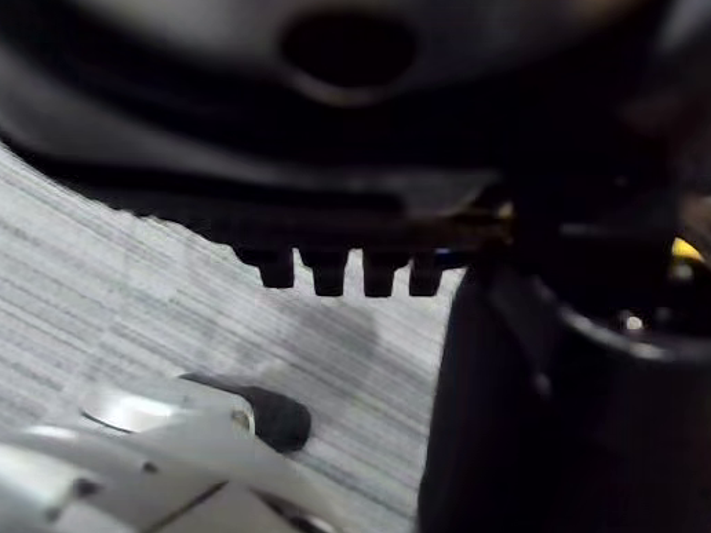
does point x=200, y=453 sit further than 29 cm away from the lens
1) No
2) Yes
1
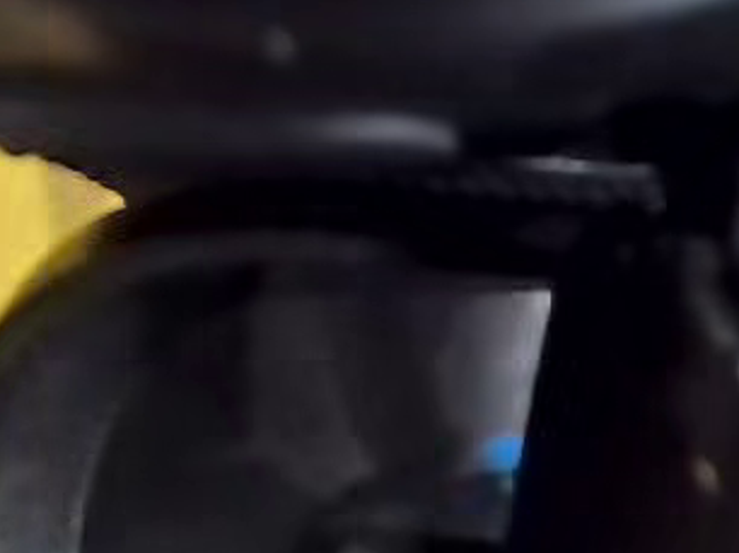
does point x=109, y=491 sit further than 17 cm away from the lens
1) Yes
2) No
2
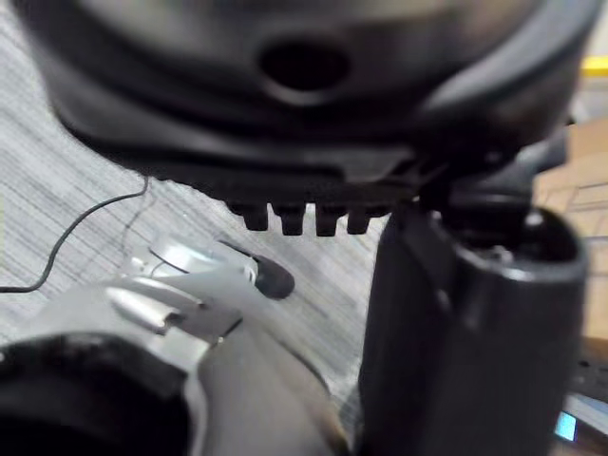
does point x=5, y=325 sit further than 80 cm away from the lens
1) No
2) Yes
1
